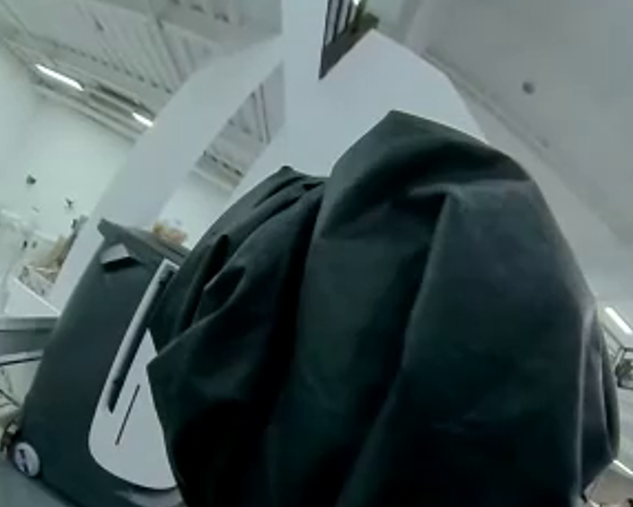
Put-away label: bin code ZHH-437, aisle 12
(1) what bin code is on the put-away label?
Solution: ZHH-437
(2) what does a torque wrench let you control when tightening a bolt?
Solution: The torque applied to it
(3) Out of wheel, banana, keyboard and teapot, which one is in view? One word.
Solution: Wheel
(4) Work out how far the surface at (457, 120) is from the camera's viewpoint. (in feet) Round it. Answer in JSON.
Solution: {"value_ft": 10}
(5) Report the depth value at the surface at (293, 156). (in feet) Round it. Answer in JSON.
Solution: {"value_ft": 9}
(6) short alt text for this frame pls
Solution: Dark draped fabric close up in a white-walled room
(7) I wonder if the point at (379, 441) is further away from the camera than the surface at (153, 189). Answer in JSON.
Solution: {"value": false}
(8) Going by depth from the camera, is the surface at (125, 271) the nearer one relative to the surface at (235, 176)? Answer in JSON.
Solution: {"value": true}
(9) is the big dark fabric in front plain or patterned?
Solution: It's plain, with no print, just folds and creases.
